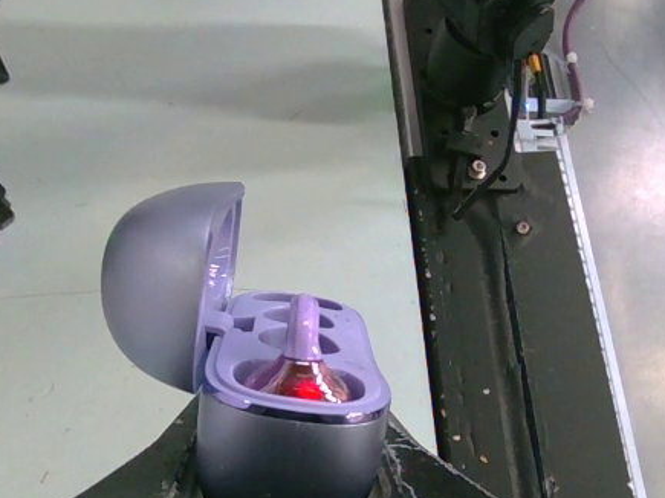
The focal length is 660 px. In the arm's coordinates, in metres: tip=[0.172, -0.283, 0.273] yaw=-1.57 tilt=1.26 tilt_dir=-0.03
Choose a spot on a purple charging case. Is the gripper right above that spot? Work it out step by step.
Purple charging case: at (288, 451)
Spot straight below the gripper: (292, 407)
Offset right in the picture ≈ -0.005 m
Offset up in the picture ≈ -0.022 m
Picture right, in the arm's axes = (cos(yaw), sin(yaw)) = (cos(-1.57), sin(-1.57)) = (0.001, -1.000)
Picture up, in the arm's axes = (-sin(yaw), cos(yaw)) = (1.000, 0.001)
Move = offset right · picture right + offset up · picture up = -0.005 · (0.001, -1.000) + (-0.022) · (1.000, 0.001) = (-0.022, 0.005) m
New position = tip + move = (0.172, -0.283) + (-0.022, 0.005) = (0.150, -0.278) m
Distance to move = √((-0.022)² + 0.005²) = 0.023 m
Lined up (within 0.02 m)? 0.023 ≥ 0.02, so no
